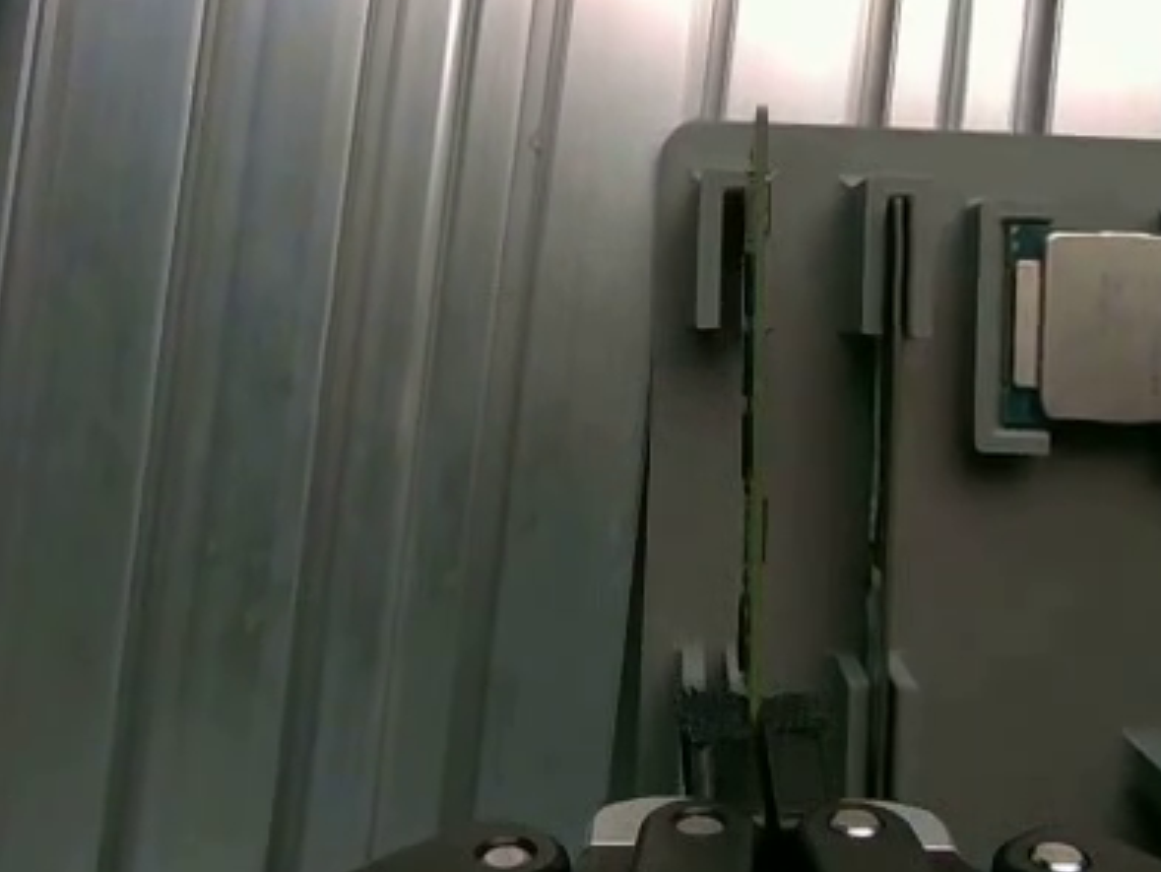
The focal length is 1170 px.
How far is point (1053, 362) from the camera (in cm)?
26.3
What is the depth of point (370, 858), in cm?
27.3
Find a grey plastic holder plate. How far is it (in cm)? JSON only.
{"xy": [1106, 586], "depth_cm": 27.4}
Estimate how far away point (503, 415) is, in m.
0.280
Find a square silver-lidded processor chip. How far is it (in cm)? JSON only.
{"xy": [1127, 294], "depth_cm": 26.4}
